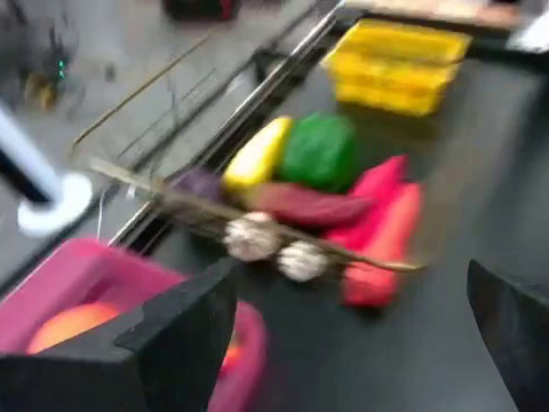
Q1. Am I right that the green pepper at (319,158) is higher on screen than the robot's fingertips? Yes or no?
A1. yes

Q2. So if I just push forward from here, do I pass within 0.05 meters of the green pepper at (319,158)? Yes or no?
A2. yes

